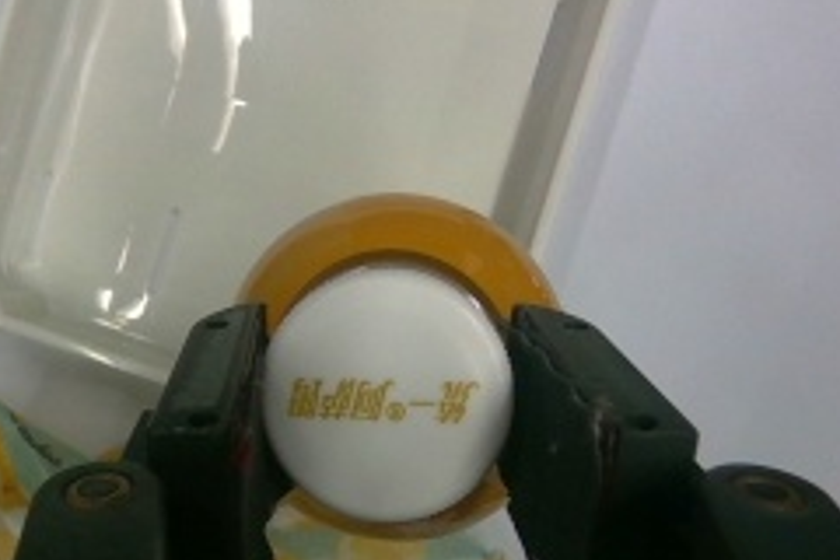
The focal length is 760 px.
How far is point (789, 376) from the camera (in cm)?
28.2
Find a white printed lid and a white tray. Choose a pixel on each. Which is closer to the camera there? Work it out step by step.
White printed lid: pixel (386, 386), depth: about 9.5 cm
White tray: pixel (250, 71), depth: about 29.3 cm
Compare the depths: 9.5 < 29.3
Closer: white printed lid
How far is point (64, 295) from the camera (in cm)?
30.5
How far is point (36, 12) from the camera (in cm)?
28.4
